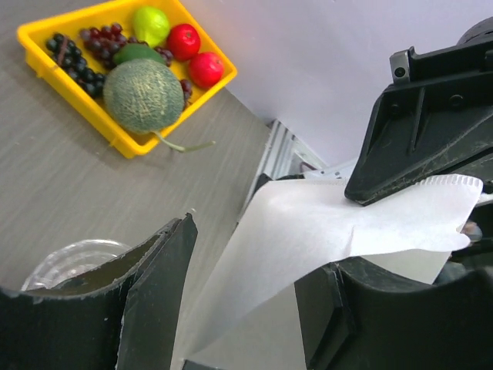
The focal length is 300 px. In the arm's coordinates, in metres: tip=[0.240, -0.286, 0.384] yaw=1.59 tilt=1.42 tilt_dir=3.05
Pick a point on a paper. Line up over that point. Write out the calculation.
Paper: pixel (298, 227)
Going straight down, the gripper lands at: (77, 306)
Gap right in the image ≈ 0.010 m
Gap up in the image ≈ -0.008 m, ignoring height (the point only appears above the landing spot because of the viewpoint)
Image right, in the arm's axes = (cos(yaw), sin(yaw)) = (cos(1.59), sin(1.59)) = (-0.019, 1.000)
Image up, in the arm's axes = (-sin(yaw), cos(yaw)) = (-1.000, -0.019)
Move = gap right × image right + gap up × image up = 0.010 × (-0.019, 1.000) + (-0.008) × (-1.000, -0.019) = (0.008, 0.010) m
Goal = tip + move = (0.240, -0.286) + (0.008, 0.010) = (0.248, -0.276) m
Distance to move = √(0.008² + 0.010²) = 0.013 m
Lined up before the move (within 0.02 m)? 0.013 < 0.02, so yes
